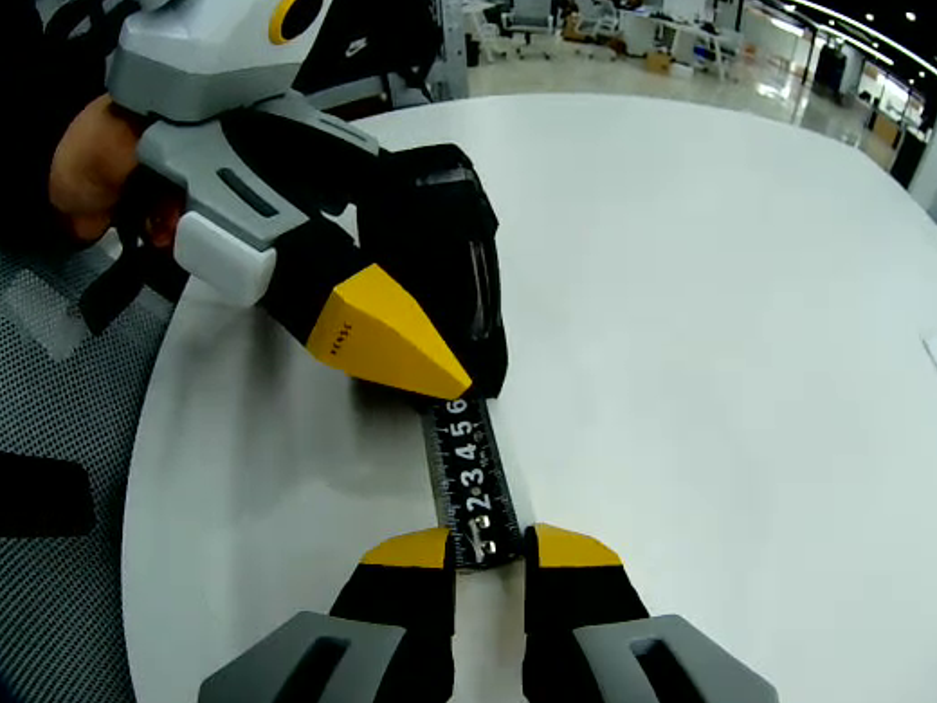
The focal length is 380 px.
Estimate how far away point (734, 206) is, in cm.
25.8
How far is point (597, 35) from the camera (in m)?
3.124
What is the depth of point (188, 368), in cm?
17.8
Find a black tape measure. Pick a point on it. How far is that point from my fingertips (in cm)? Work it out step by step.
Where the fingertips would meet: at (504, 511), depth ≈ 12.5 cm
Black tape measure: at (471, 487), depth ≈ 11.9 cm
Forward = object depth - fingertip depth = 11.9 - 12.5 = -0.6 cm
Right of the fingertips ≈ -1.1 cm
Down from the fingertips ≈ -1.2 cm
Total distance = √(forward² + right² + down²) = √((-0.6)² + (-1.1)² + (-1.2)²) = 1.7 cm
